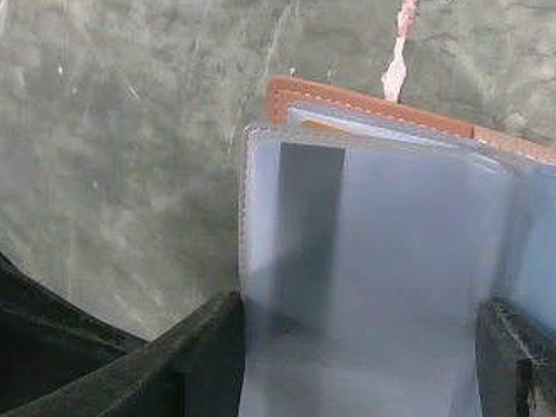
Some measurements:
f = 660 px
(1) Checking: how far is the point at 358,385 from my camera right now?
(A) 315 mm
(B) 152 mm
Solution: (B)
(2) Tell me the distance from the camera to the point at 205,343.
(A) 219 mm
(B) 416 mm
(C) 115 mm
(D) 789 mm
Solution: (C)
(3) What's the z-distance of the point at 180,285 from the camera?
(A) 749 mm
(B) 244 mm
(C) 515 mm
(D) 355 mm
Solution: (B)
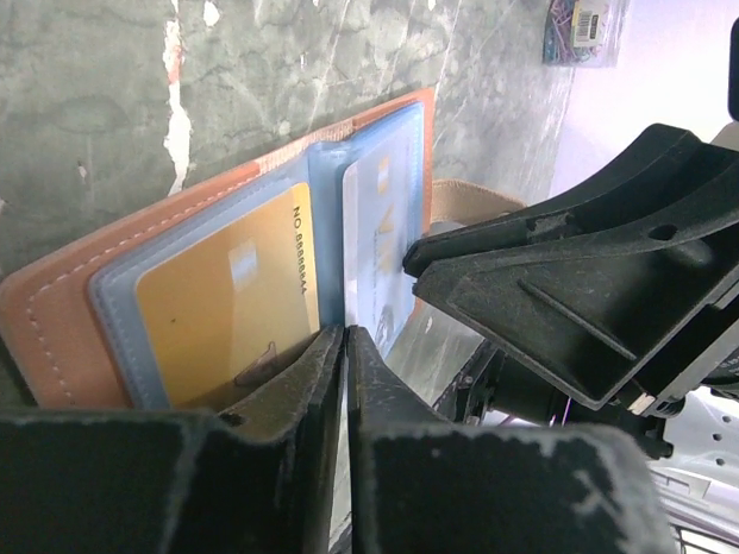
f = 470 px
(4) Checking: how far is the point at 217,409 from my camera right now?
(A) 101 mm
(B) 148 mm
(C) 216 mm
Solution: (A)
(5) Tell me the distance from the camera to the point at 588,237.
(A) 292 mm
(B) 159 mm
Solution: (B)
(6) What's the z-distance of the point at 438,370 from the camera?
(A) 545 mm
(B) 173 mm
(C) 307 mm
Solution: (C)
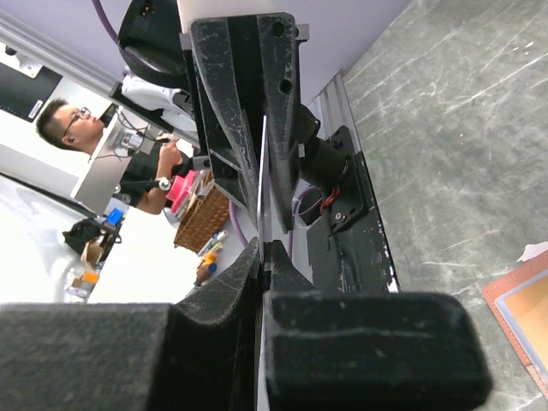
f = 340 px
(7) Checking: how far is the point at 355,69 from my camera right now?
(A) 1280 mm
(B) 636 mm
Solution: (B)
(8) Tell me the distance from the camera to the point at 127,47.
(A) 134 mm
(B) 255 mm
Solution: (B)
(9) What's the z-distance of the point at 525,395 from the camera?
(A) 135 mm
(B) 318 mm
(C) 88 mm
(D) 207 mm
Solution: (D)
